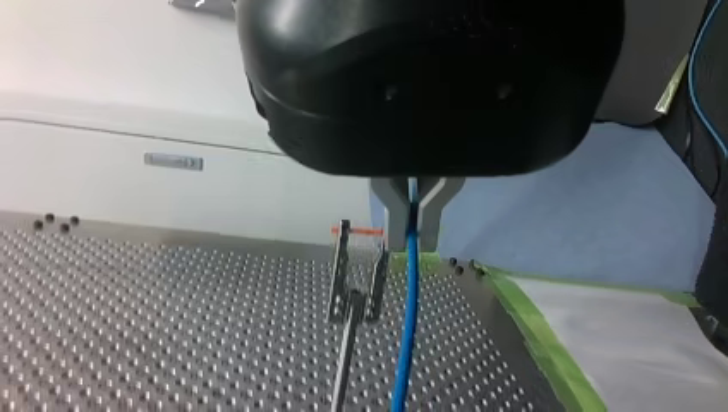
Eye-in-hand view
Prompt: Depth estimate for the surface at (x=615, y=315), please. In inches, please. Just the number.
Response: 26.1

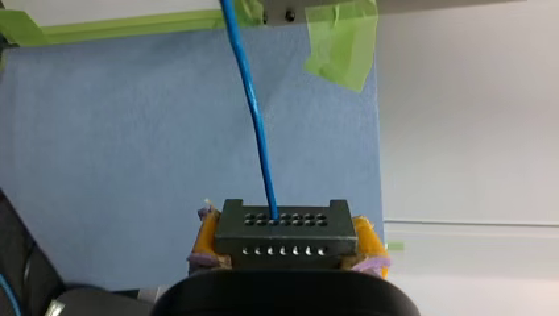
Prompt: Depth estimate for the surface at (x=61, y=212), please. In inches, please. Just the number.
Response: 28.4

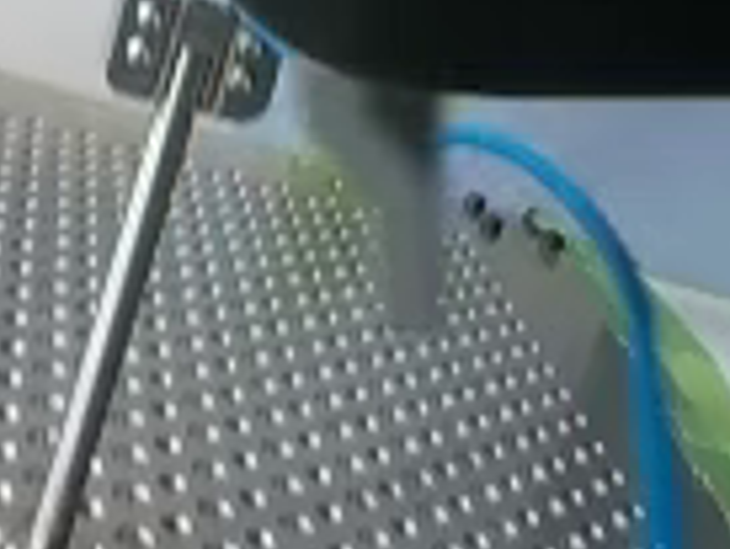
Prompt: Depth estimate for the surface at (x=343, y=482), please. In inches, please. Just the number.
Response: 16.8

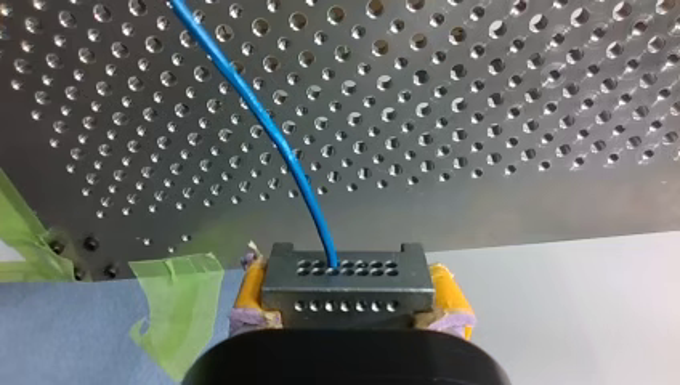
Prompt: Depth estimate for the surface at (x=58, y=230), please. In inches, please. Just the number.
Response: 14.0

